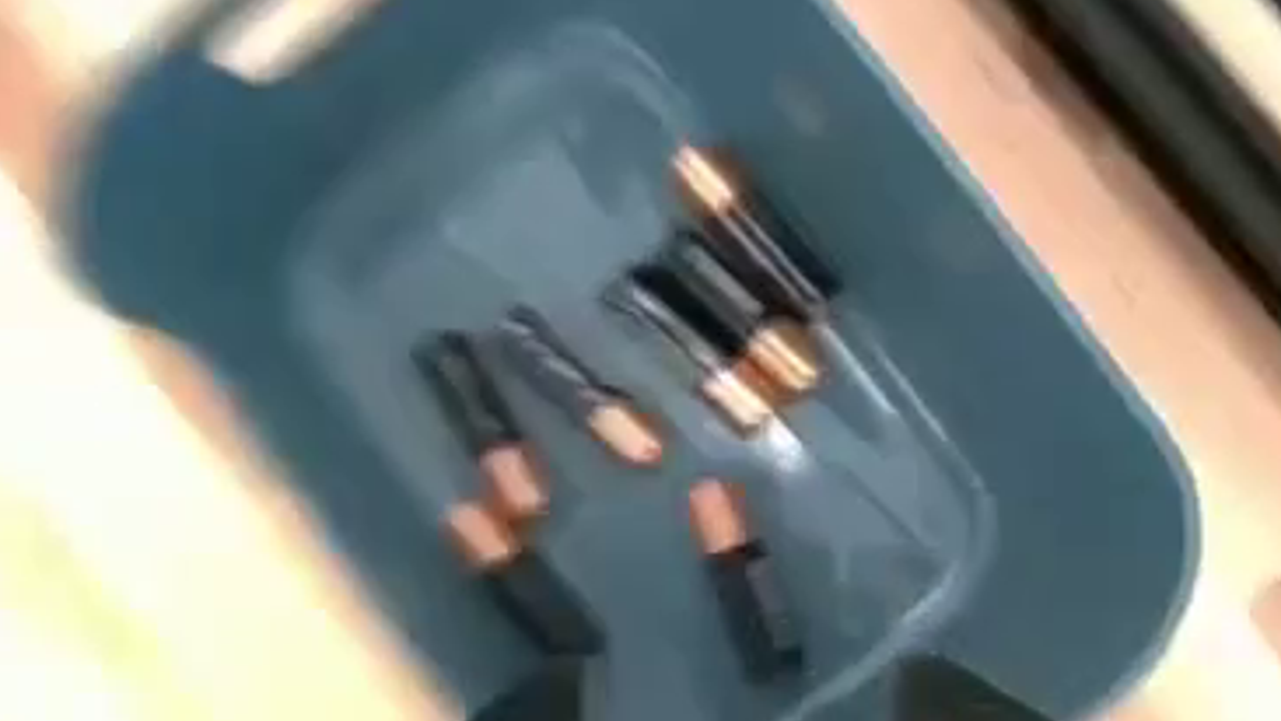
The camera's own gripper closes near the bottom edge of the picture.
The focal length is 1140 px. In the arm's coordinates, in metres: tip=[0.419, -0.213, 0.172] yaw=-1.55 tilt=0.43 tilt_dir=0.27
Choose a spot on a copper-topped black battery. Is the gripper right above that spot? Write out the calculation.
Copper-topped black battery: at (446, 355)
Going straight down, the gripper lands at: (740, 633)
Offset right in the picture ≈ -0.071 m
Offset up in the picture ≈ 0.065 m
Picture right, in the arm's axes = (cos(yaw), sin(yaw)) = (cos(-1.55), sin(-1.55)) = (0.021, -1.000)
Picture up, in the arm's axes = (-sin(yaw), cos(yaw)) = (1.000, 0.021)
Move = offset right · picture right + offset up · picture up = -0.071 · (0.021, -1.000) + 0.065 · (1.000, 0.021) = (0.064, 0.072) m
Target = tip + move = (0.419, -0.213) + (0.064, 0.072) = (0.483, -0.141) m
Distance to move = √(0.064² + 0.072²) = 0.096 m
Lined up (within 0.02 m)? 0.096 ≥ 0.02, so no
